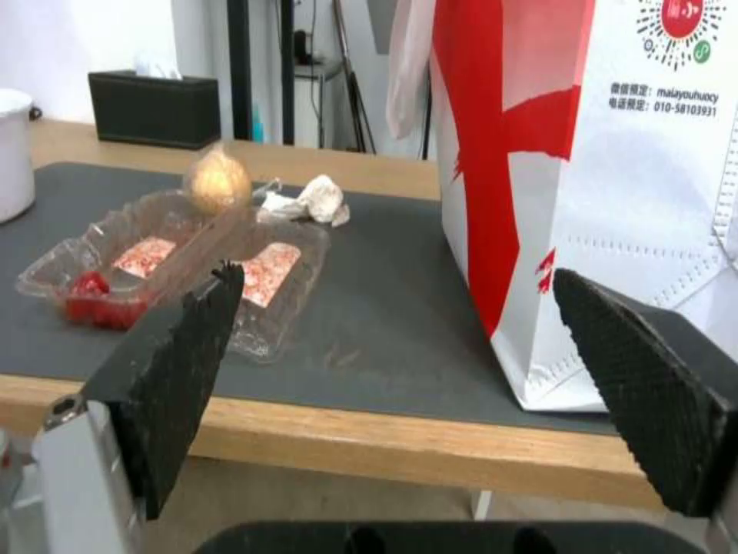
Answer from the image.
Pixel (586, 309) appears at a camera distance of 10.8 centimeters.
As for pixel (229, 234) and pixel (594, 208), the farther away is pixel (229, 234).
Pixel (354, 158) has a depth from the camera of 80.7 centimeters.
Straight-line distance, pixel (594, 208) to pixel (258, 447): 24.8 centimeters.
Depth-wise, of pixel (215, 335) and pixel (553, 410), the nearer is pixel (215, 335).
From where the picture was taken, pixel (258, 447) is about 25.3 centimeters away.
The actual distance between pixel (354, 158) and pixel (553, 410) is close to 61.5 centimeters.
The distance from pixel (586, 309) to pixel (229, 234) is 36.5 centimeters.
